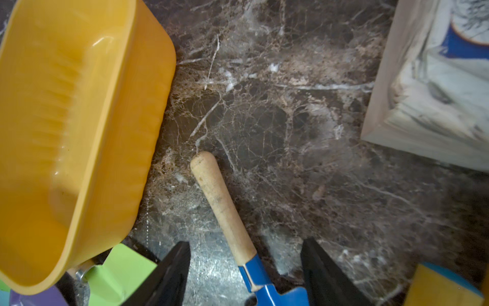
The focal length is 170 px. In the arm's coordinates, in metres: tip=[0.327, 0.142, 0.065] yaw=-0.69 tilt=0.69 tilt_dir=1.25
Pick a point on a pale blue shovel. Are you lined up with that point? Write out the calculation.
Pale blue shovel: pixel (204, 167)
Where the gripper would land if lowered straight down: (261, 228)
Offset right in the image ≈ -0.042 m
Offset up in the image ≈ 0.047 m
Image right, in the arm's axes = (cos(yaw), sin(yaw)) = (cos(-0.69), sin(-0.69)) = (0.771, -0.637)
Image up, in the arm's axes = (-sin(yaw), cos(yaw)) = (0.637, 0.771)
Move = offset right × image right + offset up × image up = -0.042 × (0.771, -0.637) + 0.047 × (0.637, 0.771) = (-0.002, 0.063) m
Target = tip + move = (0.327, 0.142) + (-0.002, 0.063) = (0.325, 0.205) m
Distance to move = √((-0.002)² + 0.063²) = 0.063 m
Lined up (within 0.02 m)? 0.063 ≥ 0.02, so no
